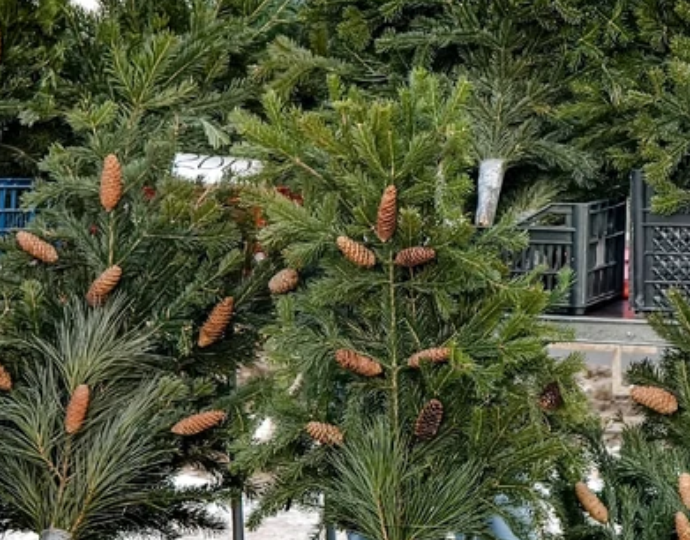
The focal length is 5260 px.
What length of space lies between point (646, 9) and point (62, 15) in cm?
155

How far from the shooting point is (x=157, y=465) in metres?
10.1

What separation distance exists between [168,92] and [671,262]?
3.59ft

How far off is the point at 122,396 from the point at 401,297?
0.66 meters

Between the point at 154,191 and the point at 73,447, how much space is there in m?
0.59

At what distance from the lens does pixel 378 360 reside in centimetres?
971

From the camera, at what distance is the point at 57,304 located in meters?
10.2

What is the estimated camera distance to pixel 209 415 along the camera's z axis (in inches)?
395

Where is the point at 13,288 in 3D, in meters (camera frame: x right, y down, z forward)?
(-0.65, 0.04, 10.24)

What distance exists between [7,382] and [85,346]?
0.17 m

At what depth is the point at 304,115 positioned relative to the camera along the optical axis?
9.78m

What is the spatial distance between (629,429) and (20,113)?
6.17 ft

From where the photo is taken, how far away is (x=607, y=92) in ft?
34.4

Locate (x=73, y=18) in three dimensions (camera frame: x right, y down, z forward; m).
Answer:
(-0.59, -0.55, 11.45)

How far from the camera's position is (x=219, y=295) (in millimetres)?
10205

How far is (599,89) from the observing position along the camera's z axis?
1050 centimetres

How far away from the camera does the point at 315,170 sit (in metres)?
9.75

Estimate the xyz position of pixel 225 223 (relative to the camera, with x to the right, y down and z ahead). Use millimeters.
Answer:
(-234, -91, 10250)
